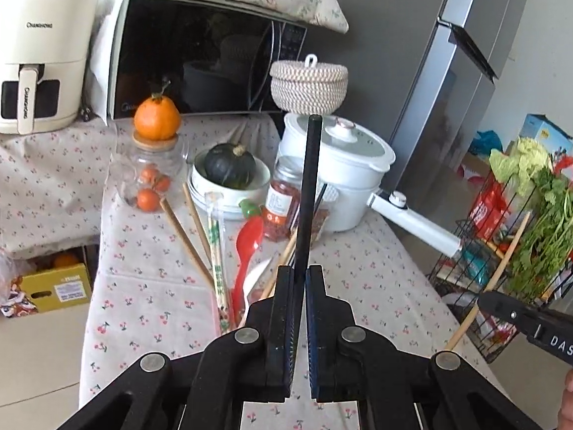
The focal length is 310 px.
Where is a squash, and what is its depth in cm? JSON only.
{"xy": [231, 167], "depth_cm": 53.7}
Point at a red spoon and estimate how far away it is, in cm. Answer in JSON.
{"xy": [250, 234], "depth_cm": 29.9}
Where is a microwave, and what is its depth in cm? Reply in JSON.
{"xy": [206, 50], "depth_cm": 55.7}
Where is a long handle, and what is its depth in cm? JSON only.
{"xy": [165, 203], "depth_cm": 24.3}
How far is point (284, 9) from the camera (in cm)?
58.5
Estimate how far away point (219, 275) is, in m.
0.282
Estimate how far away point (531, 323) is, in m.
0.174
